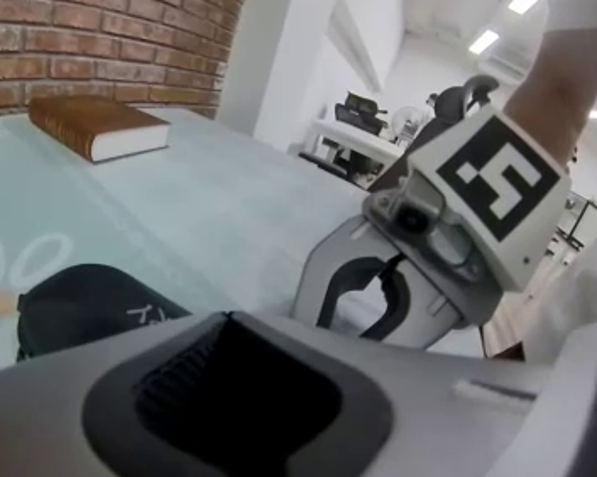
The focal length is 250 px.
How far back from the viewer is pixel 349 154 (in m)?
2.206

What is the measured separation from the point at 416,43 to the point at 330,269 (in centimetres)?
644.6

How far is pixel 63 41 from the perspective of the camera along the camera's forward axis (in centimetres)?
28.3

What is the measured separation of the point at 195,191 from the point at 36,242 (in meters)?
0.203

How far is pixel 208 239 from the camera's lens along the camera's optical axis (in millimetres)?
252

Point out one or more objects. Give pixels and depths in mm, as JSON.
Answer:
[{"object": "brown book", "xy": [97, 127], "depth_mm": 251}, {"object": "case", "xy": [87, 305], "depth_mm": 95}]

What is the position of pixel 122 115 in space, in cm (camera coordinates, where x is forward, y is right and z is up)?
(31.4, -28.0, 19.8)

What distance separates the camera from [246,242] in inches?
10.86

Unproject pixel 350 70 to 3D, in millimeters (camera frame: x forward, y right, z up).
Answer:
(2559, 690, 1838)

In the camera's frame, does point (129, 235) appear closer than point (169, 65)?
Yes

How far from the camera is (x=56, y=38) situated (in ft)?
0.871

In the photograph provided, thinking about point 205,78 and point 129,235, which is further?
point 205,78

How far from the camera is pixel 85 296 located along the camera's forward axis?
3.81 inches

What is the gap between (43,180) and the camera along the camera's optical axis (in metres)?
0.190

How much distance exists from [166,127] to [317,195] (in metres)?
0.294

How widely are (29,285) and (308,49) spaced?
1212 millimetres

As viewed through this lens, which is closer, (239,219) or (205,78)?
(239,219)

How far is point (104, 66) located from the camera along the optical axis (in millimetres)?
410
